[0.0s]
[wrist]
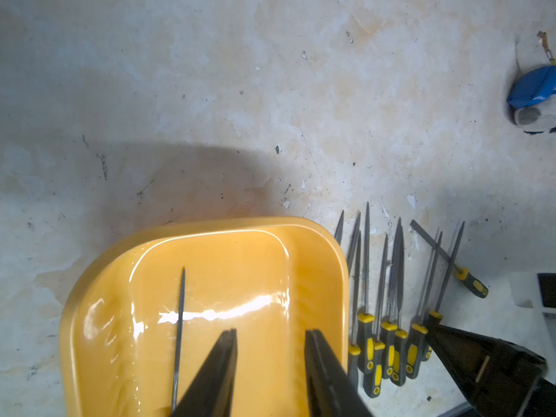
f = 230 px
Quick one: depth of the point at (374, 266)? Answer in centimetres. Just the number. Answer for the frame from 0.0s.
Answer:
26.5
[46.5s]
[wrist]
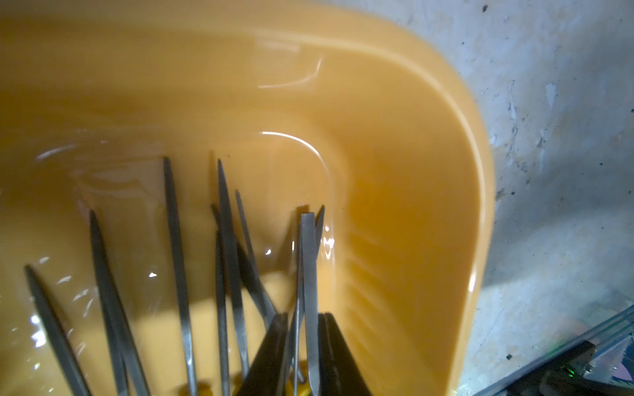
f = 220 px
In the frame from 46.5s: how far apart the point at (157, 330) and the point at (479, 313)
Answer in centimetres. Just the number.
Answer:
25.9
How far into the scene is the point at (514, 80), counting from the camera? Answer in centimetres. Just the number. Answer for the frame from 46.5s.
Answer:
14.9
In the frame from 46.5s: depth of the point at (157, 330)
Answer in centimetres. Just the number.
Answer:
10.2
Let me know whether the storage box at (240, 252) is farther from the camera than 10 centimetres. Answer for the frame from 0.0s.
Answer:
yes
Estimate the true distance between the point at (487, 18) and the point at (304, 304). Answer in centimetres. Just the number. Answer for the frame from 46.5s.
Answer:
18.5
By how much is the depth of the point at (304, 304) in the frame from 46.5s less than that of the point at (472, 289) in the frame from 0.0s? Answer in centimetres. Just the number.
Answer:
21.3
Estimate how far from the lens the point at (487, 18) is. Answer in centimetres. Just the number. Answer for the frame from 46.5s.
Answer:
12.9
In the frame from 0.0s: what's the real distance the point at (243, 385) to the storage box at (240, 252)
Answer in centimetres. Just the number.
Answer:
11.7
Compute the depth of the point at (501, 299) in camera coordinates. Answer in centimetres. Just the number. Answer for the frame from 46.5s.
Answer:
21.7
